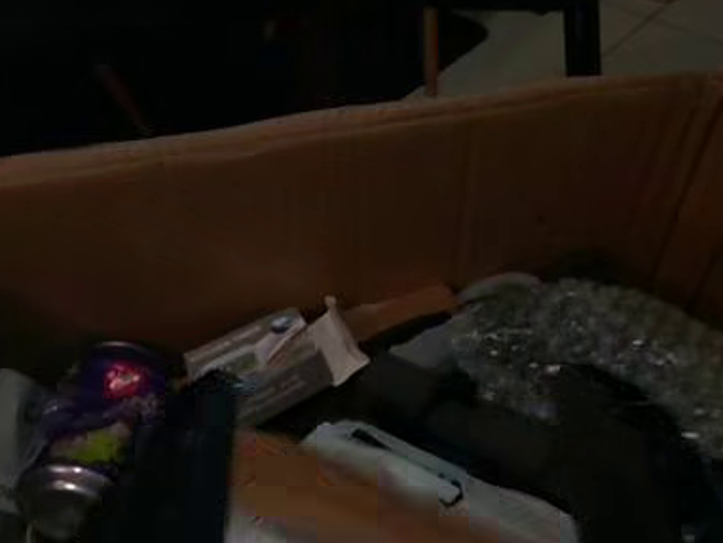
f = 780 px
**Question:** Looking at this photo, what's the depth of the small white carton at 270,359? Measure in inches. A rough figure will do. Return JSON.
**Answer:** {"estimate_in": 15}

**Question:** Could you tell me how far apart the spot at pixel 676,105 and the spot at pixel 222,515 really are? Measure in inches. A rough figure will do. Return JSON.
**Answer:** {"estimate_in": 14}

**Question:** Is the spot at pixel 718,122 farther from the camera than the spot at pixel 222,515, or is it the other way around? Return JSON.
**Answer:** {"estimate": "spot at pixel 718,122"}

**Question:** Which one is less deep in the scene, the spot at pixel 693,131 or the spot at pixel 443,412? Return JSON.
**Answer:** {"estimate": "spot at pixel 443,412"}

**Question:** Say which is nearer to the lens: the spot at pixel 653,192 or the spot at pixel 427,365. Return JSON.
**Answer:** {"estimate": "spot at pixel 427,365"}

